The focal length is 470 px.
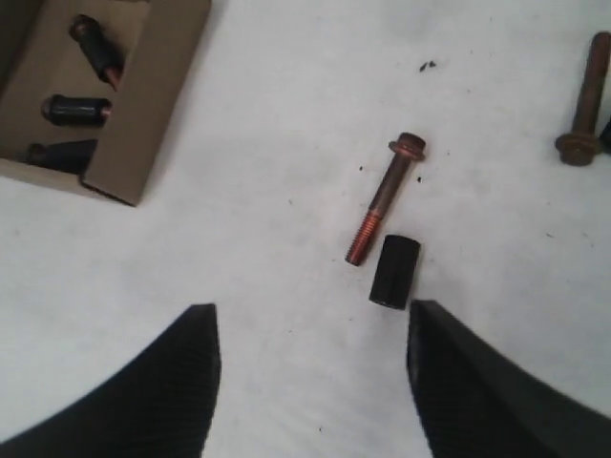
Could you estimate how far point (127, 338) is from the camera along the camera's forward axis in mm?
273

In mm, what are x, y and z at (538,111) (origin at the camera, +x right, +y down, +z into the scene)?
(123, -52, 251)

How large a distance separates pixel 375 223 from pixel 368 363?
0.231 ft

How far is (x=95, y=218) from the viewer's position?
0.990ft

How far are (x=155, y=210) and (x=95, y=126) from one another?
0.078 m

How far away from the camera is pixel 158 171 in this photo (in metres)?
0.300

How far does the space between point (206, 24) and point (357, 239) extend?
18.8 cm

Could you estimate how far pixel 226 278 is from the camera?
26.9cm

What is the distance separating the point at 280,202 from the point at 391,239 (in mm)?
71

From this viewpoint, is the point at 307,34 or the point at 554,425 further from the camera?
the point at 307,34

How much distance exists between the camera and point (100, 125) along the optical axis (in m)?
0.318

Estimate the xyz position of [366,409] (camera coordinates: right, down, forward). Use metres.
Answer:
(0.029, 0.098, 0.231)

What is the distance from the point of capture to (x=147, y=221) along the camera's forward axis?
292mm

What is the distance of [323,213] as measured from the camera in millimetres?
265

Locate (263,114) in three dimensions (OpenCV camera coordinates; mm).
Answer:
(-27, -58, 293)

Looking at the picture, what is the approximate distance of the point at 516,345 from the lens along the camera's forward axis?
223mm

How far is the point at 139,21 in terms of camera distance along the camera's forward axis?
1.108 ft

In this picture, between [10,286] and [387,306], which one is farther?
[10,286]

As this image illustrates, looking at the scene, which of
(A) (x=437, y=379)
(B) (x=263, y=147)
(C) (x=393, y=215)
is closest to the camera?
(A) (x=437, y=379)

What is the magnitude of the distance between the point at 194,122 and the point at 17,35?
16.5 cm

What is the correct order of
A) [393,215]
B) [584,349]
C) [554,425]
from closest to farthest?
[554,425]
[584,349]
[393,215]

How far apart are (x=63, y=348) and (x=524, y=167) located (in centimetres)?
27.9

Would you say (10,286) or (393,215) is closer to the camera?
(393,215)
